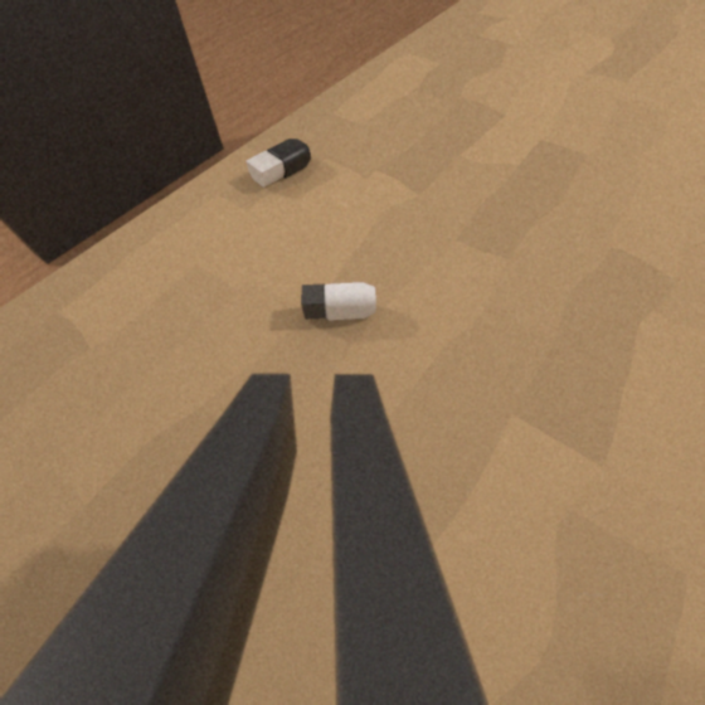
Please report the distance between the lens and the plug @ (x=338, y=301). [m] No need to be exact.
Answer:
Roughly 0.18 m
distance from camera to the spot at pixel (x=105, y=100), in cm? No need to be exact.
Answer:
Roughly 118 cm
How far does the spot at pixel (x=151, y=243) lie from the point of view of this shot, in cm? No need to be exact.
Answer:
Roughly 23 cm
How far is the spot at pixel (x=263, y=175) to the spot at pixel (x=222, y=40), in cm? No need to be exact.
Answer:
Roughly 271 cm
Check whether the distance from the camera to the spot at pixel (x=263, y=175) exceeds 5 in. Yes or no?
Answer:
Yes
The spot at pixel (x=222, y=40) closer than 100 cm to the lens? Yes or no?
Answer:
No
